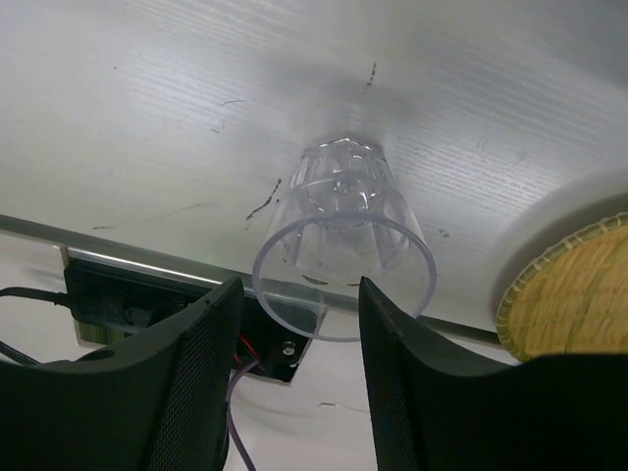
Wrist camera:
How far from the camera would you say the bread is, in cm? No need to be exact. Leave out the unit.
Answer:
Not in frame.
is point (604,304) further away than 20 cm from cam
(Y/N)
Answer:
Y.
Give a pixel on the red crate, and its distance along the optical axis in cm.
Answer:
Not in this picture.
